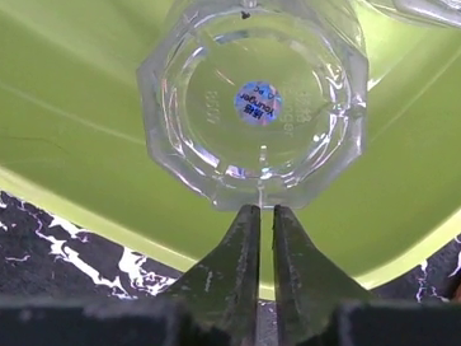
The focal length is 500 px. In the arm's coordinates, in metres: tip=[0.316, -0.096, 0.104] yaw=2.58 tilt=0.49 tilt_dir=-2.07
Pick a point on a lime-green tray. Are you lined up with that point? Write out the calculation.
Lime-green tray: at (5, 47)
Going straight down, the gripper lands at: (268, 217)
Gap right in the image ≈ -0.109 m
Gap up in the image ≈ 0.040 m
Image right, in the arm's axes = (cos(yaw), sin(yaw)) = (cos(2.58), sin(2.58)) = (-0.846, 0.533)
Image up, in the arm's axes = (-sin(yaw), cos(yaw)) = (-0.533, -0.846)
Move = gap right * image right + gap up * image up = -0.109 * (-0.846, 0.533) + 0.040 * (-0.533, -0.846) = (0.071, -0.092) m
New position = tip + move = (0.316, -0.096) + (0.071, -0.092) = (0.387, -0.188) m
Distance to move = sqrt(0.071^2 + (-0.092)^2) = 0.116 m
Lined up (within 0.02 m)? 0.116 >= 0.02, so no
